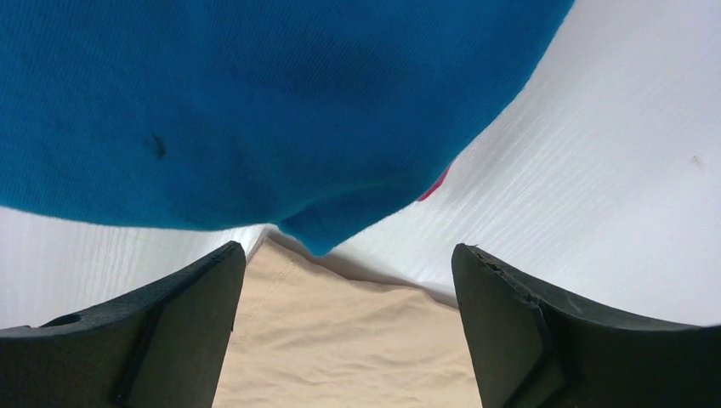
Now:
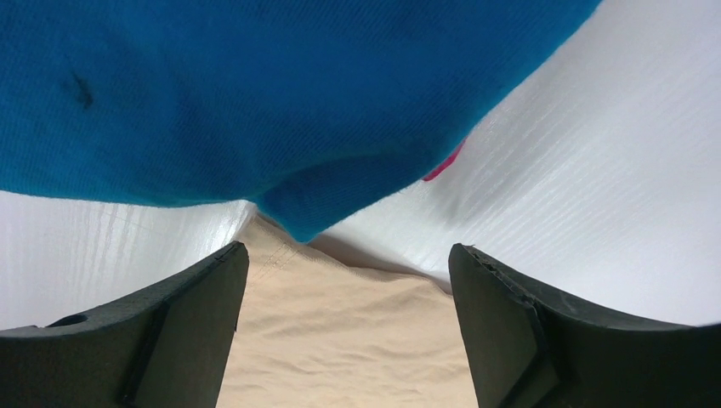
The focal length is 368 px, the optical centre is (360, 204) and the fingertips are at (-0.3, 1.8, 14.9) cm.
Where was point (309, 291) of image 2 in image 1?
[313, 304]
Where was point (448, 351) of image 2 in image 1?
[443, 357]
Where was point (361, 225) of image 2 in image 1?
[363, 243]
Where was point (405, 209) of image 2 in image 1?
[403, 226]
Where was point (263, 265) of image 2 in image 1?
[273, 281]
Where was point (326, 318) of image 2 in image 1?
[329, 329]
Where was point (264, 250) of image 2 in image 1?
[274, 267]
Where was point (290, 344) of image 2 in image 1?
[296, 356]
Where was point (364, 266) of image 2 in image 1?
[362, 279]
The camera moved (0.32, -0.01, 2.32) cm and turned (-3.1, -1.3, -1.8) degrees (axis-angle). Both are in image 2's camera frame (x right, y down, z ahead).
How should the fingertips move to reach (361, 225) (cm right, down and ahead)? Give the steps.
Same point in image 1: (363, 243)
Lens distortion: small
Corrected for the turn = (363, 243) rotated by (3.1, 1.3, 1.8) degrees = (370, 223)
Parallax in x = 370 - 361 = 9 px, too small to triangulate
Estimated depth: about 15.8 cm
Right of the camera = (x - centre x) * depth / focal length = (361 - 360) * 15.8 / 368 = 0.0 cm
Down from the camera = (y - centre y) * depth / focal length = (225 - 204) * 15.8 / 368 = 0.9 cm
Offset = (right, down, depth) - fingertips = (0.0, 0.9, 15.8) - (-0.3, 1.8, 14.9) = (0.3, -0.9, 0.9) cm
If I closed now, would that point be between the fingertips? maybe
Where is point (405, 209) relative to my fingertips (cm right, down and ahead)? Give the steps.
Same point in image 1: (403, 226)
Lens distortion: small
Corrected for the turn = (403, 226) rotated by (3.1, 1.3, 1.8) degrees = (411, 208)
Parallax in x = 411 - 405 = 6 px, too small to triangulate
Estimated depth: about 15.1 cm
Right of the camera = (x - centre x) * depth / focal length = (405 - 360) * 15.1 / 368 = 1.8 cm
Down from the camera = (y - centre y) * depth / focal length = (209 - 204) * 15.1 / 368 = 0.2 cm
Offset = (right, down, depth) - fingertips = (1.8, 0.2, 15.1) - (-0.3, 1.8, 14.9) = (2.1, -1.6, 0.2) cm
If I closed now, would that point be between the fingertips? maybe
